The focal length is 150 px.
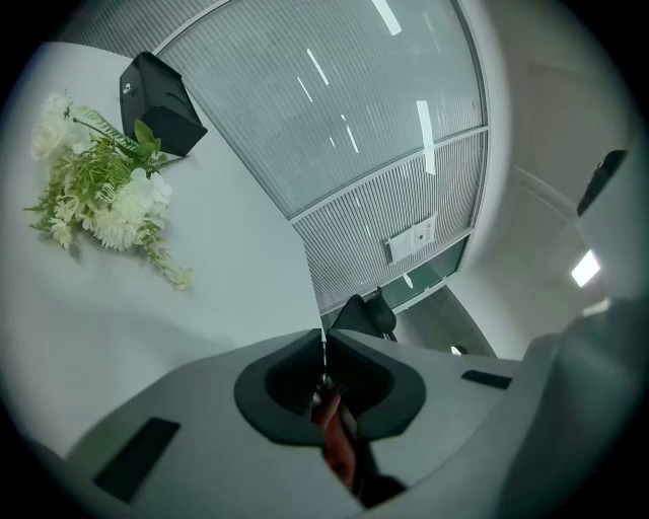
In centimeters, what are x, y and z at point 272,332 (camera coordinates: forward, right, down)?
(26.7, -9.7, 14.5)

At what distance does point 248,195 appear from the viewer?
0.48 m

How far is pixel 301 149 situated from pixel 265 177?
0.702 feet

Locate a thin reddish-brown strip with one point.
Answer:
(334, 435)

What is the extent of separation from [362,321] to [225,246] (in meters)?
0.78

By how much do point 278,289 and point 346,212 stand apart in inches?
25.99

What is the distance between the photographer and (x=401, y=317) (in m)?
3.10

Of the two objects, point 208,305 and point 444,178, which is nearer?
point 208,305

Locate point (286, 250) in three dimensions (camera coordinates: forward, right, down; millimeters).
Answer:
(556, -136, -21)

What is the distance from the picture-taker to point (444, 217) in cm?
110.2

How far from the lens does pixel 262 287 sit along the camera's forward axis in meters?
0.32

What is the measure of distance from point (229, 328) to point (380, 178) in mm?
922

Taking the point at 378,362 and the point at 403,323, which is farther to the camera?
the point at 403,323

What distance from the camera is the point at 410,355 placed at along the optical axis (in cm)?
6.1

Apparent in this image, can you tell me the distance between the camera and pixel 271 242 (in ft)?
1.54

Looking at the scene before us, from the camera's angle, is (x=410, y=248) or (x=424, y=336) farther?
(x=424, y=336)

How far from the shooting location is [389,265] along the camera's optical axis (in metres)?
1.32

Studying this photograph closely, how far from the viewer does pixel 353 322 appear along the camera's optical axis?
77.6 cm
